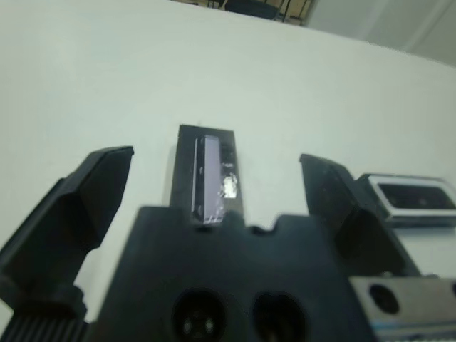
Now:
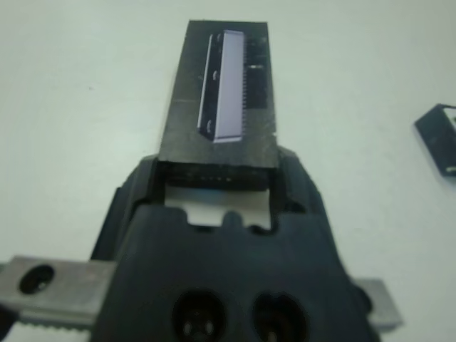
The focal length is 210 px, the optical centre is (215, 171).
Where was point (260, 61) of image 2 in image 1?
[230, 160]
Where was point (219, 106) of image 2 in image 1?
[206, 196]
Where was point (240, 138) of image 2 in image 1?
[221, 220]
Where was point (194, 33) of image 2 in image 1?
[185, 134]
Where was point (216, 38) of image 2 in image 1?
[200, 141]
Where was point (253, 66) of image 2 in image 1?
[226, 164]
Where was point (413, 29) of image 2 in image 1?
[350, 105]
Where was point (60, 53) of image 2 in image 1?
[79, 145]
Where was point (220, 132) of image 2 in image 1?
[207, 215]
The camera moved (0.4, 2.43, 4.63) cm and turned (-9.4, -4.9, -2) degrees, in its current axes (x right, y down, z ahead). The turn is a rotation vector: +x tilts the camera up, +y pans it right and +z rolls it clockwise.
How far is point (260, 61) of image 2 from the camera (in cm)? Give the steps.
Match in image 1: (230, 160)
Lens distortion: small
With the camera's turn undone = (230, 160) rotated by (9.4, 4.9, 2) degrees = (250, 125)
Disparity in y = 125 − 61 = 64 px
Pixels from centre = 125 − 171 = -46 px
Depth = (focal length × move down − pixels from centre × move ahead) ÷ disparity = (210 × 2.43 − (-46) × 4.63) ÷ 64 = (510.3 − (-212.98)) ÷ 64 = 723.28 ÷ 64 = 11.3 cm
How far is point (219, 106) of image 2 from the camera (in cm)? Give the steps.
Match in image 1: (206, 196)
Lens distortion: small
With the camera's turn undone = (206, 196) rotated by (9.4, 4.9, 2) degrees = (224, 161)
Disparity in y = 161 − 106 = 55 px
Pixels from centre = 161 − 171 = -10 px
Depth = (focal length × move down − pixels from centre × move ahead) ÷ disparity = (210 × 2.43 − (-10) × 4.63) ÷ 55 = (510.3 − (-46.3)) ÷ 55 = 556.6 ÷ 55 = 10.1 cm
